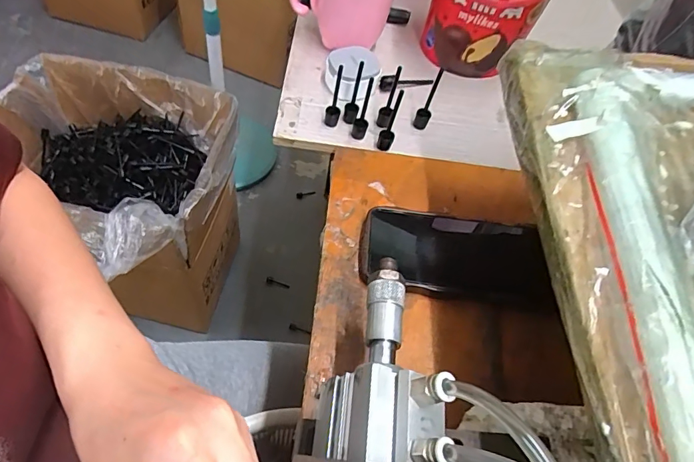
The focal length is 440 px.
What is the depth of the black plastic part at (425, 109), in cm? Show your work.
Edges: (443, 70), (414, 128)
Actual span ≈ 6.5 cm
Span in pixels = √((443 - 414)² + (128 - 70)²) = 65 px
Depth = focal length · actual span / span in pixels = 440 · 6.5 / 65 = 44.0 cm
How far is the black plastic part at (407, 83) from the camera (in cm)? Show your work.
Edges: (378, 81), (431, 85)
Actual span ≈ 5.8 cm
Span in pixels = √((431 - 378)² + (85 - 81)²) = 53 px
Depth = focal length · actual span / span in pixels = 440 · 5.8 / 53 = 48.2 cm
